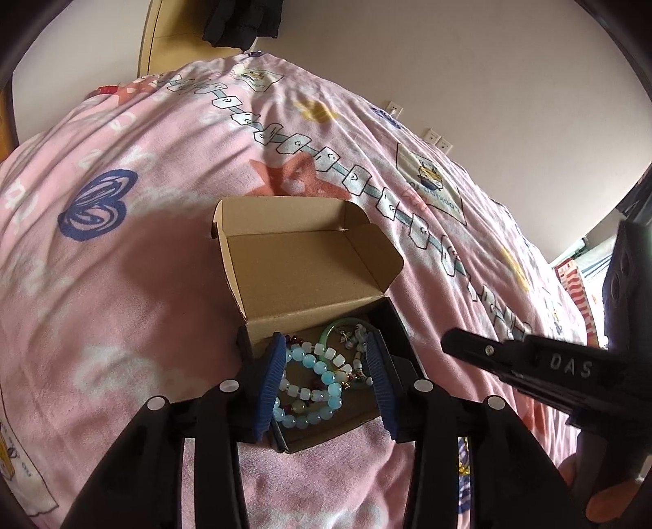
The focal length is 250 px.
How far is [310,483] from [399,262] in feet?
0.749

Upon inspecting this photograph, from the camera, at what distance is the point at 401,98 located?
3.947ft

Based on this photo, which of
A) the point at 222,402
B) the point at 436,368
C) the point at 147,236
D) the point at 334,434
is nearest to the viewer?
the point at 222,402

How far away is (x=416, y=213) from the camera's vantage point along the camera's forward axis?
39.2cm

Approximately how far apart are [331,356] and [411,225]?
246mm

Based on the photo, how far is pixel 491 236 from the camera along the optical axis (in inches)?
17.71

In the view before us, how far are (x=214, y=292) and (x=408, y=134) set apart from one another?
68.6cm

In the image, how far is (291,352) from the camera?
206 millimetres

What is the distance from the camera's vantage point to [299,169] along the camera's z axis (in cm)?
33.4

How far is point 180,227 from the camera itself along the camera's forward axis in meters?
0.224

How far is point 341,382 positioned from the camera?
8.06 inches

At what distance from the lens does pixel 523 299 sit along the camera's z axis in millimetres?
381

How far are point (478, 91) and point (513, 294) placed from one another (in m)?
1.395

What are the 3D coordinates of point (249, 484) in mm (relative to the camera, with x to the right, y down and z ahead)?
(-58, 160, 140)

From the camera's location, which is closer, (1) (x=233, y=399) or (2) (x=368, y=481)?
(1) (x=233, y=399)

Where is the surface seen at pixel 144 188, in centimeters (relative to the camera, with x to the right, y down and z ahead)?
(-21.3, -10.9, 22.6)

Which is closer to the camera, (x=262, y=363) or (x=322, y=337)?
(x=262, y=363)

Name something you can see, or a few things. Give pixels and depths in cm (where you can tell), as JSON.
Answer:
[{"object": "box lid", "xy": [301, 264], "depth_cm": 23.9}, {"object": "pink bed cover", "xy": [142, 285], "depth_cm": 18.2}, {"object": "blue beads", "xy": [325, 377], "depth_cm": 20.1}, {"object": "white bead string", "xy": [360, 354]}, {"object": "green bangle", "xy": [339, 323]}]
